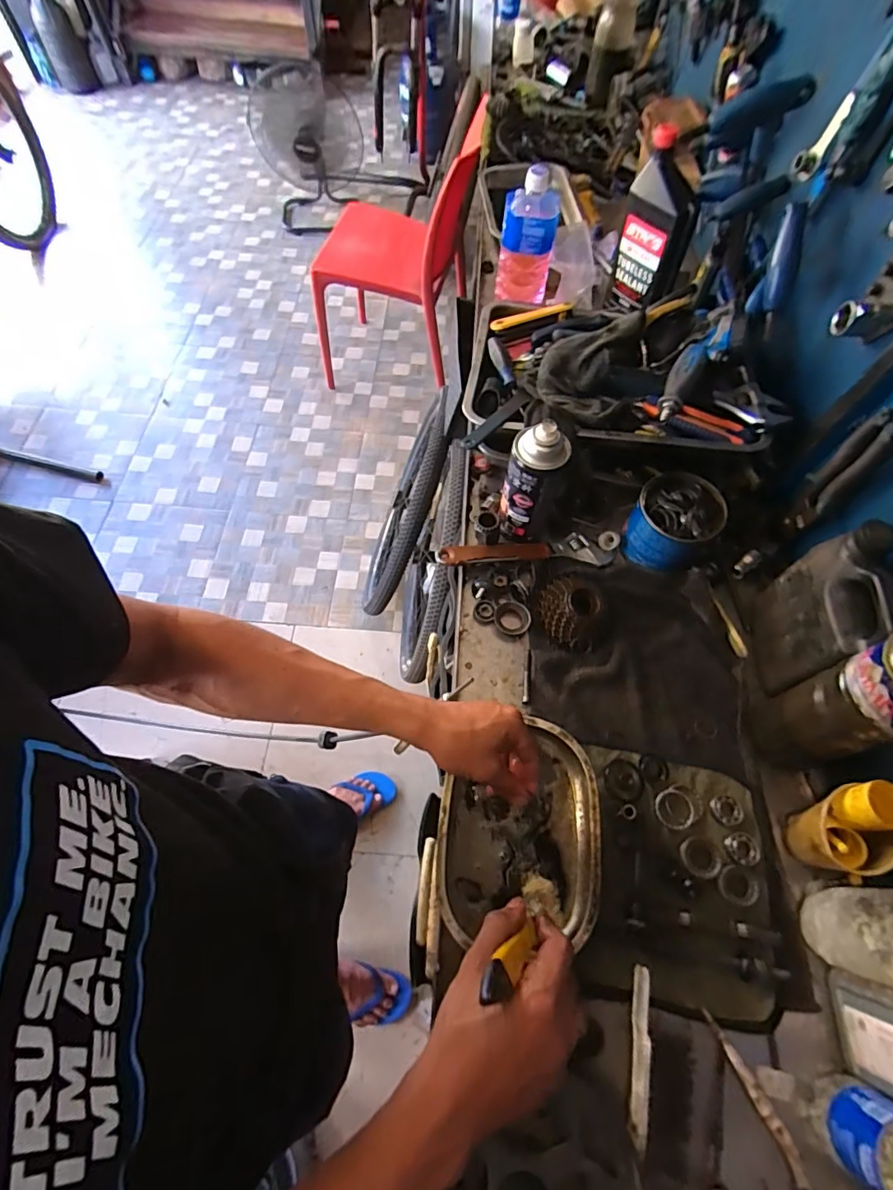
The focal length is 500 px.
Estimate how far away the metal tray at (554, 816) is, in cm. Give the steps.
Opposite edges: (575, 739), (575, 951)
Actual size across the view ≈ 21.3 cm
Size in pixels = 951 - 739 = 212 px
Depth = focal length * actual size / size in pixels = 500 * 21.3 / 212 = 50.2 cm
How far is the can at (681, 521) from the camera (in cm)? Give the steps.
Opposite edges: (625, 522), (727, 522)
Actual size across the view ≈ 13.0 cm
Size in pixels = 727 - 625 = 102 px
Depth = focal length * actual size / size in pixels = 500 * 13.0 / 102 = 63.7 cm
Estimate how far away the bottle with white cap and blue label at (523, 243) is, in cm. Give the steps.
Opposite edges: (539, 163), (518, 305)
Actual size across the view ≈ 22.6 cm
Size in pixels = sqrt((539 - 518)^2 + (305 - 163)^2) = 144 px
Depth = focal length * actual size / size in pixels = 500 * 22.6 / 144 = 78.5 cm
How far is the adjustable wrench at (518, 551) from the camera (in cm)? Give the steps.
Opposite edges: (439, 550), (618, 550)
Actual size across the view ≈ 23.4 cm
Size in pixels = 618 - 439 = 179 px
Depth = focal length * actual size / size in pixels = 500 * 23.4 / 179 = 65.4 cm
